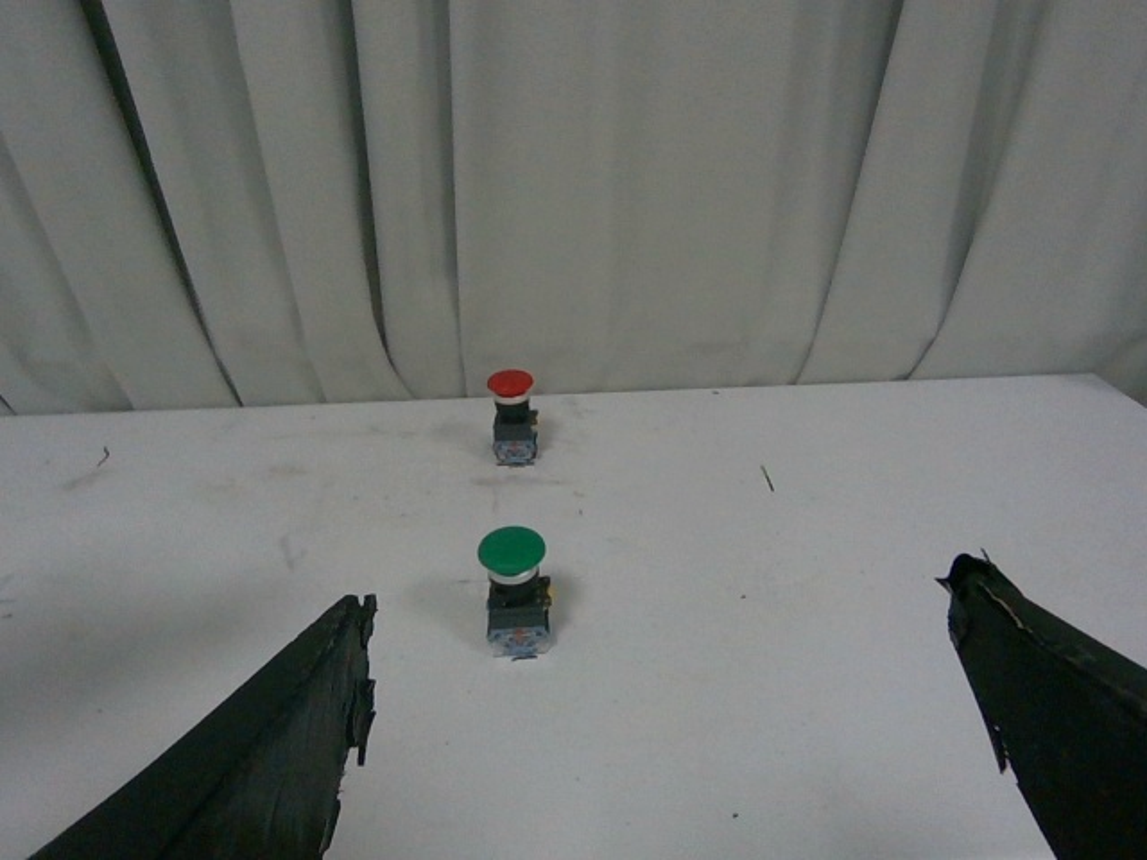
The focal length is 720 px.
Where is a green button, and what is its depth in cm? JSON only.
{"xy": [511, 550], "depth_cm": 40.1}
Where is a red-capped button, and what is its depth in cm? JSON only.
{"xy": [508, 384], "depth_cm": 58.4}
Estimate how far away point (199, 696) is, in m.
0.414
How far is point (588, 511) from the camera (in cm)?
55.5
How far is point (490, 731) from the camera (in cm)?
38.8
